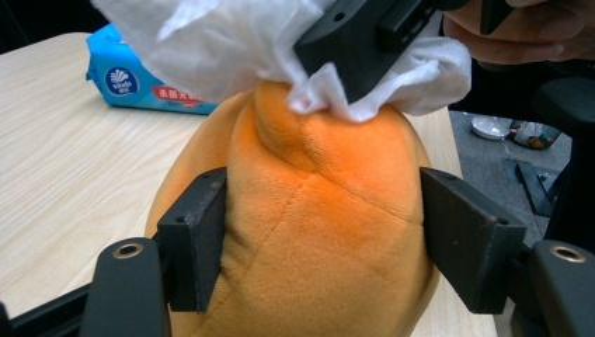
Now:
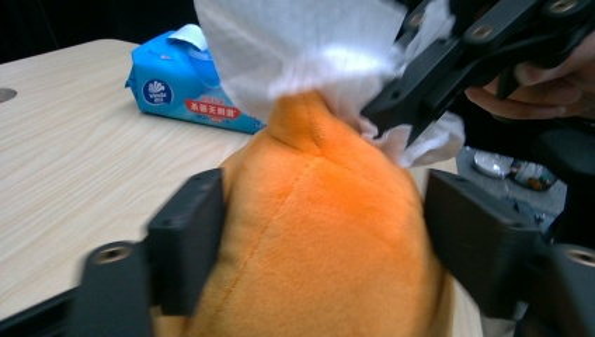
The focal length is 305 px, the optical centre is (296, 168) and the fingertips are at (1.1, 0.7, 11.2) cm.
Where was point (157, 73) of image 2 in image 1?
[118, 61]
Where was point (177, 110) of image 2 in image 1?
[145, 99]
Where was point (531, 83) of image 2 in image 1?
[522, 3]
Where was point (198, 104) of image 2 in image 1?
[167, 90]
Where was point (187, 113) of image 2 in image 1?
[156, 101]
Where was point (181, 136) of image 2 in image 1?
[153, 127]
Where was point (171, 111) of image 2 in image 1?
[140, 101]
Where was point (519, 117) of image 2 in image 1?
[510, 61]
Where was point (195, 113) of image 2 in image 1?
[165, 100]
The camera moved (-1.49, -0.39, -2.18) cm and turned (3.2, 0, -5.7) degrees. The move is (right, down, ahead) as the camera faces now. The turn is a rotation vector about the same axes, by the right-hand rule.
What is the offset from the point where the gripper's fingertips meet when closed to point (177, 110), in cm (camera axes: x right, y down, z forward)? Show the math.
Match in image 1: (145, 99)
Lens distortion: small
Without the rotation = (145, 99) rotated by (-3.2, 0, 5.7) degrees = (154, 102)
Shift in x = 154 - 177 = -23 px
Pixels from centre = 154 - 296 = -142 px
Depth = (focal length * move right - pixels from centre * move ahead) / shift = (305 * (-1.49) - (-142) * (-2.18)) / (-23) = (-454.45 - 309.56) / (-23) = -764.01 / (-23) = 33.2 cm
Right of the camera = (x - centre x) * depth / focal length = (177 - 296) * 33.2 / 305 = -13.0 cm
Down from the camera = (y - centre y) * depth / focal length = (110 - 168) * 33.2 / 305 = -6.3 cm
Offset = (right, down, depth) - fingertips = (-13.0, -6.3, 33.2) - (1.1, 0.7, 11.2) = (-14.1, -7.0, 22.0) cm
Is that point where the fingertips would close? no
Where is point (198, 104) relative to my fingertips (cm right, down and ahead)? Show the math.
Match in image 1: (167, 90)
Lens distortion: small
Without the rotation = (167, 90) rotated by (-3.2, 0, 5.7) degrees = (176, 96)
Shift in x = 176 - 198 = -22 px
Pixels from centre = 176 - 296 = -120 px
Depth = (focal length * move right - pixels from centre * move ahead) / shift = (305 * (-1.49) - (-120) * (-2.18)) / (-22) = (-454.45 - 261.6) / (-22) = -716.05 / (-22) = 32.5 cm
Right of the camera = (x - centre x) * depth / focal length = (198 - 296) * 32.5 / 305 = -10.4 cm
Down from the camera = (y - centre y) * depth / focal length = (104 - 168) * 32.5 / 305 = -6.8 cm
Offset = (right, down, depth) - fingertips = (-10.4, -6.8, 32.5) - (1.1, 0.7, 11.2) = (-11.5, -7.5, 21.3) cm
Is that point where the fingertips would close? no
